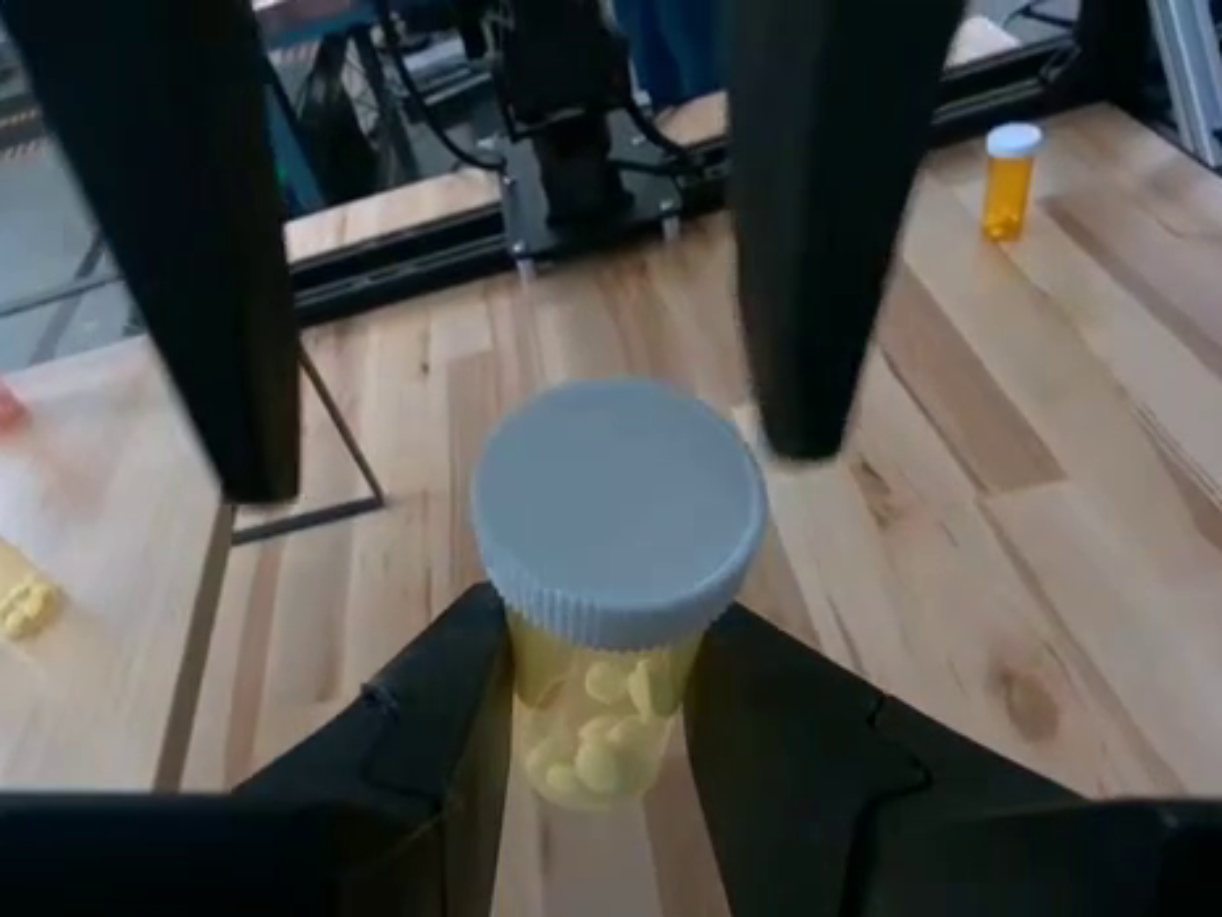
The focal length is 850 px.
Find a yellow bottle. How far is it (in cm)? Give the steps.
Location: (613, 592)
Opposite edges: (507, 611), (750, 563)
Size in the image = sqrt((750 - 507)^2 + (611 - 563)^2) = 248 px
True size: about 2.2 cm
Depth = focal length * true size / size in the image = 850 * 2.2 / 248 = 7.5 cm
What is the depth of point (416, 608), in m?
0.437
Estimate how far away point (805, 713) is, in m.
0.072
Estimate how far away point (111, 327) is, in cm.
253.9
